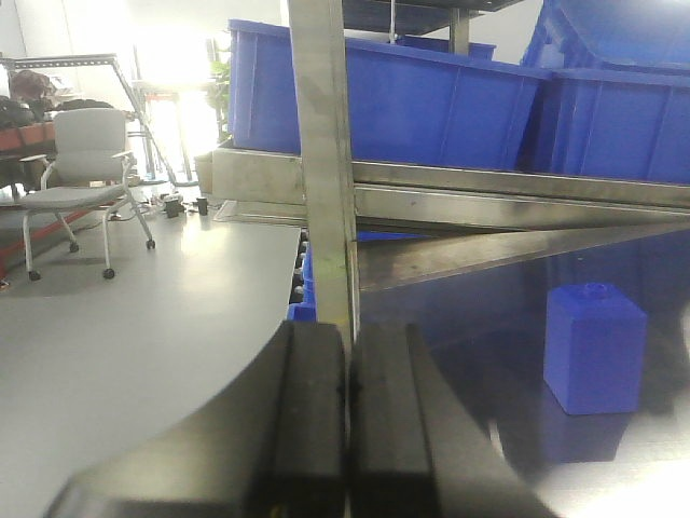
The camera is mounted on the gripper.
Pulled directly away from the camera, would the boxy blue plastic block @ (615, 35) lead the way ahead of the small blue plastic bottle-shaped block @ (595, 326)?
yes
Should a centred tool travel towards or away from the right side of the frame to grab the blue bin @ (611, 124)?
towards
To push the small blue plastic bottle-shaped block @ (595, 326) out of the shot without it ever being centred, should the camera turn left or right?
left
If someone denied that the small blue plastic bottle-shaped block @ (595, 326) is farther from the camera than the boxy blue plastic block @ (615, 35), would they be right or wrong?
right
